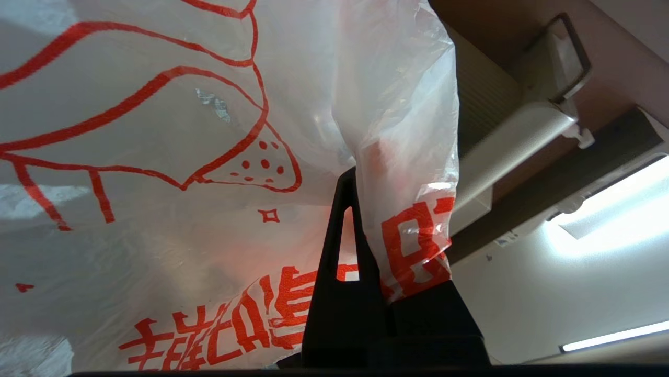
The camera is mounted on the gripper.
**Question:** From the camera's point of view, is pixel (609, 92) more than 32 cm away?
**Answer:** yes

